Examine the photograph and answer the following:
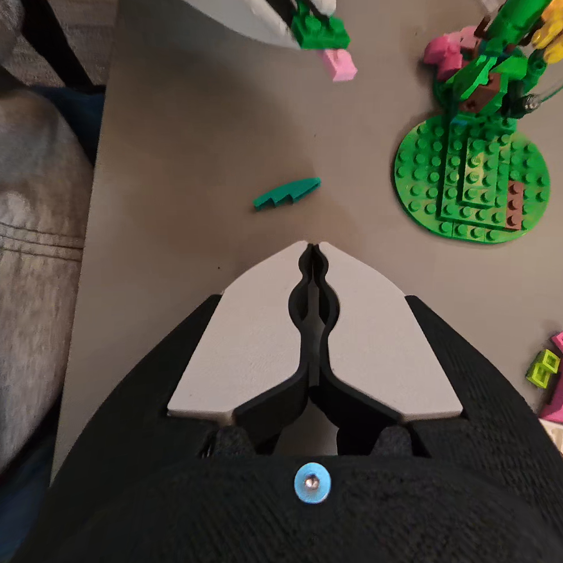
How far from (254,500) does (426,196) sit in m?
0.14

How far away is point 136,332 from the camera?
0.493 ft

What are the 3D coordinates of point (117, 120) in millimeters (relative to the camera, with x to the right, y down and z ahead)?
(-77, -78, 157)

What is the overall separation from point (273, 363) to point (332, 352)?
0.01 m

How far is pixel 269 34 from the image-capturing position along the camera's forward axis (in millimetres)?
93

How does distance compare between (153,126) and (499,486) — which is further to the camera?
(153,126)

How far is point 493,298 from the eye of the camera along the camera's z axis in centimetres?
14.4

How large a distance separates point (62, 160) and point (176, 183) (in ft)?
0.38

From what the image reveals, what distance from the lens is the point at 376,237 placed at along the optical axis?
0.486 ft

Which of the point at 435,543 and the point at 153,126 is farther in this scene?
the point at 153,126

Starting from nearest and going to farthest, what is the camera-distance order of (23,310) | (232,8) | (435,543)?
(435,543) → (232,8) → (23,310)

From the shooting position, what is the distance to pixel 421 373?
0.230ft

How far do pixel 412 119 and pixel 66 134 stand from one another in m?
0.23

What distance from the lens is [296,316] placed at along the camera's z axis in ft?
0.34

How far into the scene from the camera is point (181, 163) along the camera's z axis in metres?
0.15

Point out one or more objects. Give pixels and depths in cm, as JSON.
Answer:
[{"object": "pink brick", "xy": [340, 65], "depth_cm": 8.8}, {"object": "round green baseplate", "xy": [419, 173], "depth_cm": 14.4}, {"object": "grey sleeve", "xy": [1, 255], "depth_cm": 18.3}]

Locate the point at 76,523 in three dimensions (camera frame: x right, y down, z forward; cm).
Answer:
(-3.1, 3.7, 5.5)

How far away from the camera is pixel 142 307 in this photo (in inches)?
5.93
